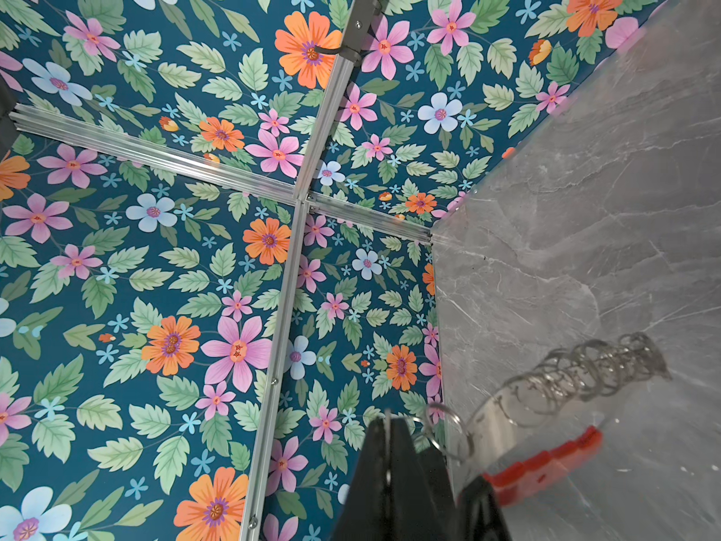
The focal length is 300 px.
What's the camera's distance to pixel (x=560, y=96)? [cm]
~53.6 cm
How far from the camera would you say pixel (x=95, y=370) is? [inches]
~22.0 in
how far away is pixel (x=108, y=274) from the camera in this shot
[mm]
~620 mm
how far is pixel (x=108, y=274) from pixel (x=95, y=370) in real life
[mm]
~165 mm
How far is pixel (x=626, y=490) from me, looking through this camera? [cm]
~34.6 cm
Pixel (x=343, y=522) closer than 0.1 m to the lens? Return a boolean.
True
